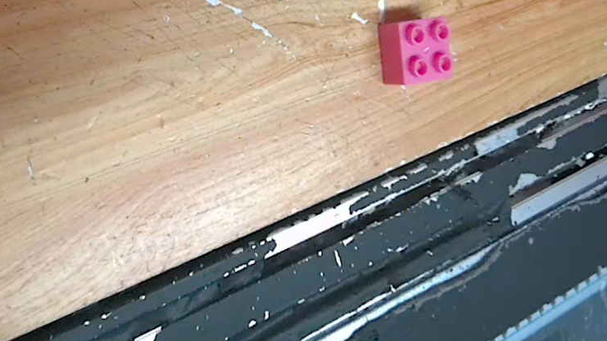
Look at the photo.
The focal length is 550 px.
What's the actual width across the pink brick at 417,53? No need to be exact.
Around 36 millimeters

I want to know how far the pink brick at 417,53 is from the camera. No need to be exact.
Around 289 millimeters

